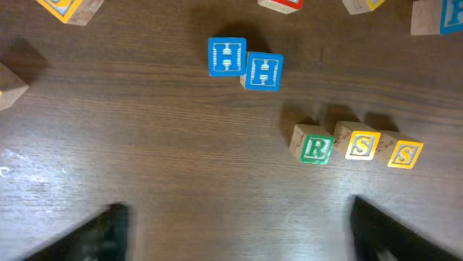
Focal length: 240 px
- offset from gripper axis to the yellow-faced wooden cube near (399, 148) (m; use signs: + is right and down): 0.17, 0.05
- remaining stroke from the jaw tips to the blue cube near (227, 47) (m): 0.13
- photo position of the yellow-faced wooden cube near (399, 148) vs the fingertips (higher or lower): higher
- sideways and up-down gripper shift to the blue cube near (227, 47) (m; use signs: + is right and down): 0.00, -0.05
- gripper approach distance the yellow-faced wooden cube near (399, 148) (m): 0.14
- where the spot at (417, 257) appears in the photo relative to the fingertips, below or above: below
